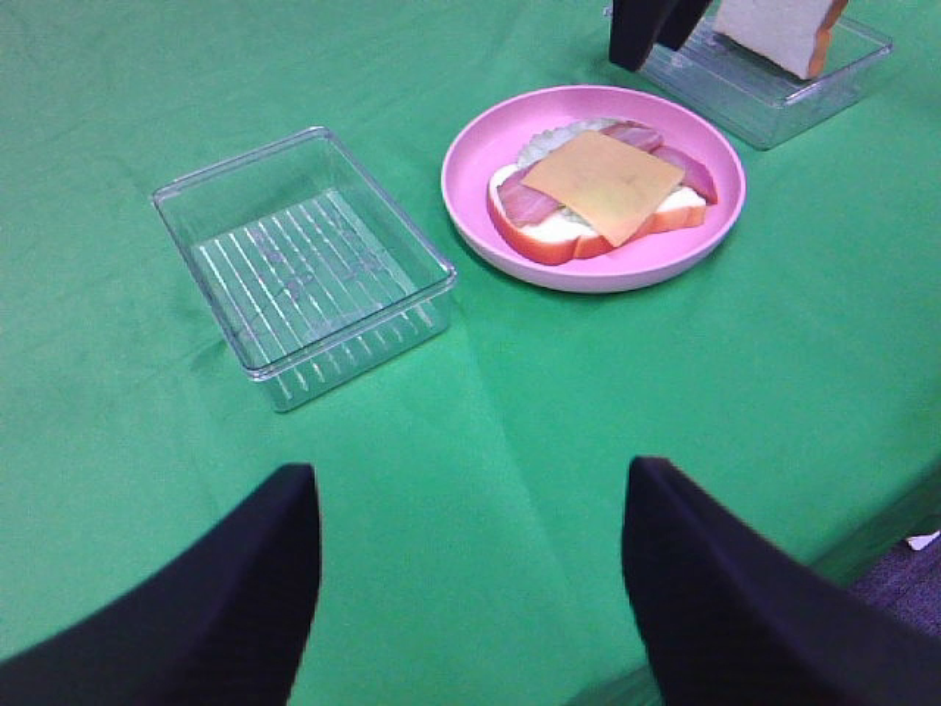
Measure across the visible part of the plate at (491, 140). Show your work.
Real size: about 21.0 cm
Edge pixels: (441, 189), (744, 189)
Size in pixels = 744 - 441 = 303 px
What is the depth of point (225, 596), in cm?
7.9
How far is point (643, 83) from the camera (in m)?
0.636
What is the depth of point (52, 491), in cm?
40.5
